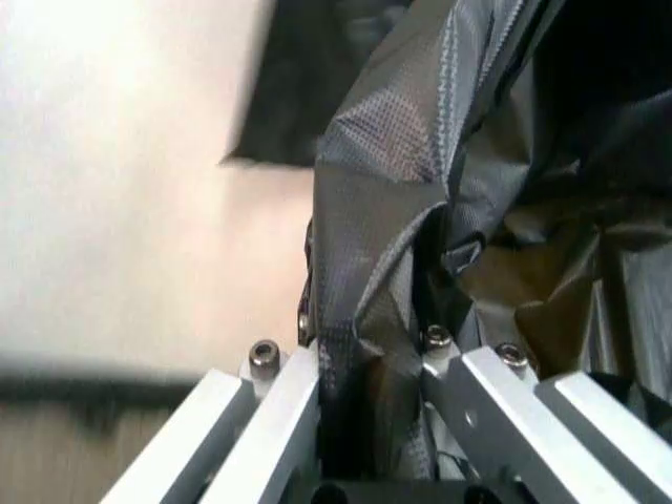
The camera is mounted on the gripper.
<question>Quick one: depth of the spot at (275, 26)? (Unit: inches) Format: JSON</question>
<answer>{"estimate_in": 11.2}</answer>
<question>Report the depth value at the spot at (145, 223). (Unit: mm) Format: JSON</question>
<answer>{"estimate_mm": 329}</answer>
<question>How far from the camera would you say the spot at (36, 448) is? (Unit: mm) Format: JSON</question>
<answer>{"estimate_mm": 350}</answer>
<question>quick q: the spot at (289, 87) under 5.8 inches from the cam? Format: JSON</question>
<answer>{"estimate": false}</answer>
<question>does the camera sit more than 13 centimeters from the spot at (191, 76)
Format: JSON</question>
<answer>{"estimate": true}</answer>
